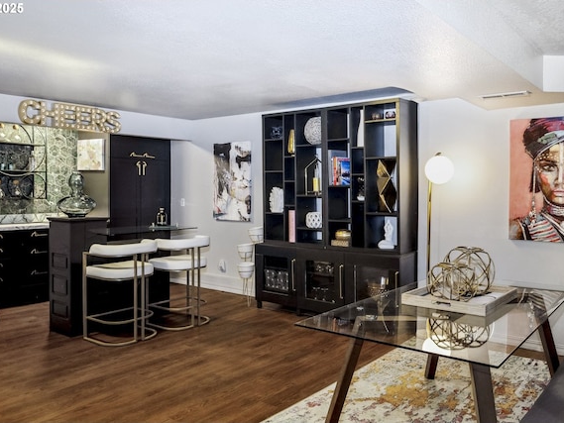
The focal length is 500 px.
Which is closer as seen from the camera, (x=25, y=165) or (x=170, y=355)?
(x=170, y=355)

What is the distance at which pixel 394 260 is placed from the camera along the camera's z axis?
4601 millimetres

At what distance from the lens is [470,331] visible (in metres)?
2.38

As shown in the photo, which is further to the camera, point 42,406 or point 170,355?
point 170,355

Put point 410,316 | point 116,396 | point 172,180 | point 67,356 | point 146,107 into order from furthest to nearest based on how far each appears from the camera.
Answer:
point 172,180 → point 146,107 → point 67,356 → point 116,396 → point 410,316

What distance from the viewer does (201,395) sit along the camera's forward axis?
3264 mm

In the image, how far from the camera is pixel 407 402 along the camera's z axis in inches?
122

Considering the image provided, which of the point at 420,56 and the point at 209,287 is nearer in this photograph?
the point at 420,56

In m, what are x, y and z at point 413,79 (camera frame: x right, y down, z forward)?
(0.93, -0.93, 3.53)

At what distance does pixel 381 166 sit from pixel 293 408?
2567 millimetres

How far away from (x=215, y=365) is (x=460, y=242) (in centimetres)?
244

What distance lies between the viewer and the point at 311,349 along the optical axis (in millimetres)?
4190

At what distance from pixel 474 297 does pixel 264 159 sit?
3241 mm

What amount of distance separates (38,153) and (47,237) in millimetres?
1213

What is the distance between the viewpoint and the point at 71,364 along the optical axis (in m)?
3.86

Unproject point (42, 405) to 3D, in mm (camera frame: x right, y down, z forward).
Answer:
(-1462, 1185, 3121)

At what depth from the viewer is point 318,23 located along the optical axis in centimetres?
260

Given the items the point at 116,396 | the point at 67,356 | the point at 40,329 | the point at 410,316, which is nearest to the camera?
the point at 410,316

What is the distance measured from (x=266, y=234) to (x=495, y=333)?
11.9 feet

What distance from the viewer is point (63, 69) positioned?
155 inches

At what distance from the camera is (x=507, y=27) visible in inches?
112

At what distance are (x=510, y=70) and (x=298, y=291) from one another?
10.1 ft

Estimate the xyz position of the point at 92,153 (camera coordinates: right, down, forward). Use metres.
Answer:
(-2.48, -0.77, 6.70)
